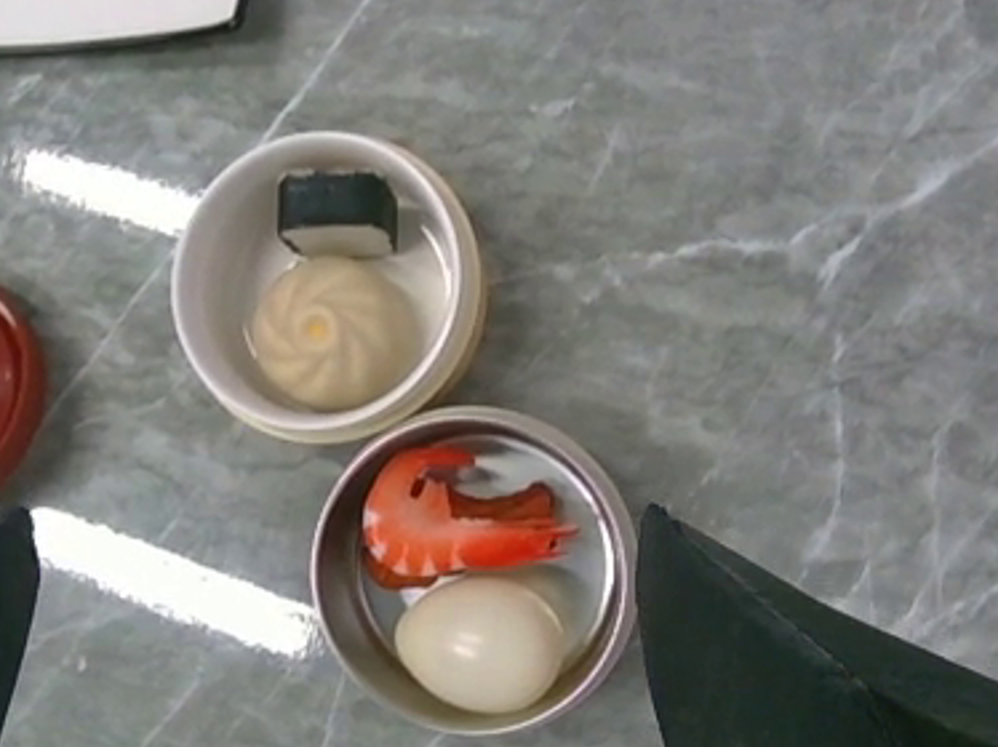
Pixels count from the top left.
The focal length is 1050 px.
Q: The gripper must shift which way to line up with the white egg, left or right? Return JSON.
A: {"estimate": "right"}
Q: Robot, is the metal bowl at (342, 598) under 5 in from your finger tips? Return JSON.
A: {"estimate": false}
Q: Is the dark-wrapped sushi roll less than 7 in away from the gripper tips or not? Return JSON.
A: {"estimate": false}
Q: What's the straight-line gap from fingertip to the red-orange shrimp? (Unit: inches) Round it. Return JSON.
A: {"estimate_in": 9}
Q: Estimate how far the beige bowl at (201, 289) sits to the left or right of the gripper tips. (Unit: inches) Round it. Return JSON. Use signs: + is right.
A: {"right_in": -2}
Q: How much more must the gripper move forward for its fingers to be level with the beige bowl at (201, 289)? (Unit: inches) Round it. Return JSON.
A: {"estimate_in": 8}
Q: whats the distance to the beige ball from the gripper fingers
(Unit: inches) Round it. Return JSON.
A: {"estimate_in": 9}
